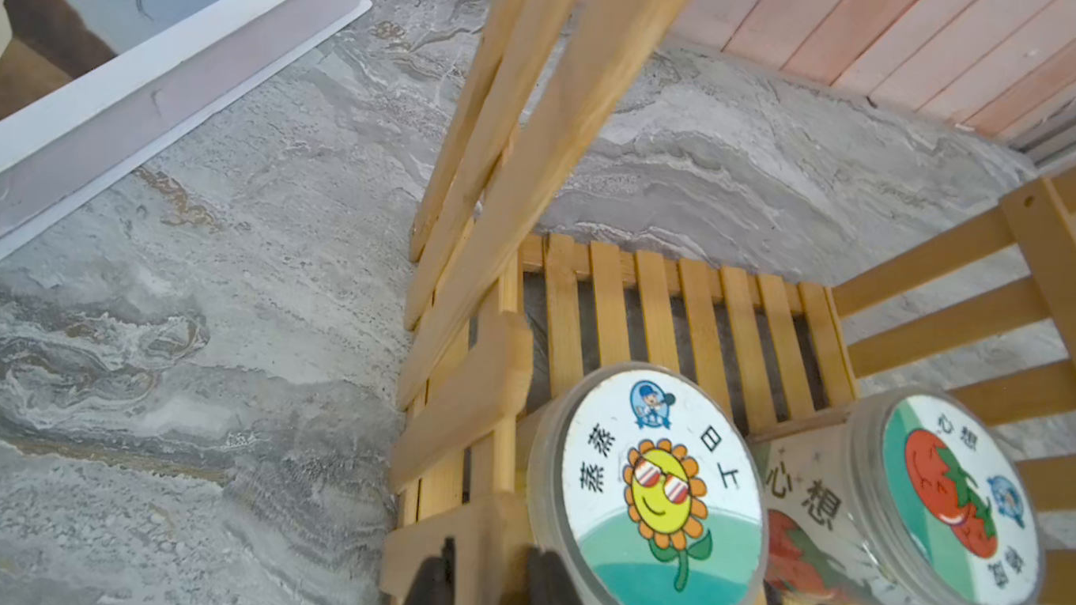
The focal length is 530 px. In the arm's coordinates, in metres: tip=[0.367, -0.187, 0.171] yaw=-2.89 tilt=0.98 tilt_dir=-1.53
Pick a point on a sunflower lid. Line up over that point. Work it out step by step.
Sunflower lid: at (657, 478)
Spot straight below the gripper: (489, 571)
Offset right in the picture ~ 0.078 m
Offset up in the picture ~ 0.024 m
Picture right, in the arm's axes = (cos(yaw), sin(yaw)) = (cos(-2.89), sin(-2.89)) = (-0.969, -0.249)
Picture up, in the arm's axes = (-sin(yaw), cos(yaw)) = (0.249, -0.969)
Move = offset right * picture right + offset up * picture up = 0.078 * (-0.969, -0.249) + 0.024 * (0.249, -0.969) = (-0.070, -0.043) m
New position = tip + move = (0.367, -0.187) + (-0.070, -0.043) = (0.297, -0.230) m
Distance to move = sqrt((-0.070)**2 + (-0.043)**2) = 0.082 m
Lined up before moving (within 0.02 m)? 0.082 >= 0.02, so no
